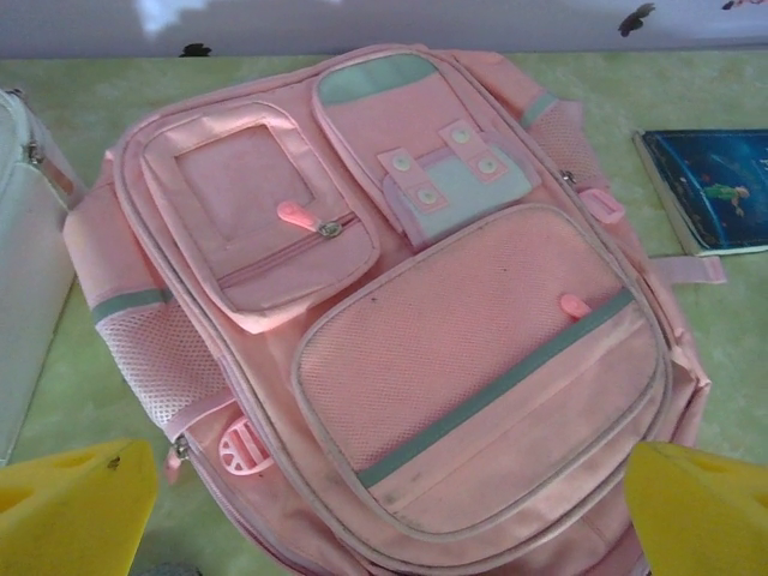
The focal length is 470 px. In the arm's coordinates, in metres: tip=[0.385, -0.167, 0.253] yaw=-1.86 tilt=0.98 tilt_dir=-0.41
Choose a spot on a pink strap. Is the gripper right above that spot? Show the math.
Pink strap: pixel (676, 269)
Spot straight below the gripper: (330, 488)
Error right in the picture ~ 0.301 m
Error up in the picture ~ 0.191 m
Picture right, in the arm's axes = (cos(yaw), sin(yaw)) = (cos(-1.86), sin(-1.86)) = (-0.285, -0.958)
Picture up, in the arm's axes = (-sin(yaw), cos(yaw)) = (0.958, -0.285)
Move = error right * picture right + error up * picture up = 0.301 * (-0.285, -0.958) + 0.191 * (0.958, -0.285) = (0.097, -0.343) m
New position = tip + move = (0.385, -0.167) + (0.097, -0.343) = (0.482, -0.510) m
Length of the move = sqrt(0.097**2 + (-0.343)**2) = 0.356 m
Lined up (within 0.02 m)? 0.356 >= 0.02, so no
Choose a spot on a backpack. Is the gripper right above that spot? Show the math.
Backpack: pixel (375, 288)
Spot straight below the gripper: (330, 488)
Error right in the picture ~ 0.019 m
Error up in the picture ~ 0.115 m
Picture right, in the arm's axes = (cos(yaw), sin(yaw)) = (cos(-1.86), sin(-1.86)) = (-0.285, -0.958)
Picture up, in the arm's axes = (-sin(yaw), cos(yaw)) = (0.958, -0.285)
Move = error right * picture right + error up * picture up = 0.019 * (-0.285, -0.958) + 0.115 * (0.958, -0.285) = (0.105, -0.051) m
New position = tip + move = (0.385, -0.167) + (0.105, -0.051) = (0.490, -0.218) m
Length of the move = sqrt(0.105**2 + (-0.051)**2) = 0.117 m
Lined up (within 0.02 m)? 0.117 >= 0.02, so no
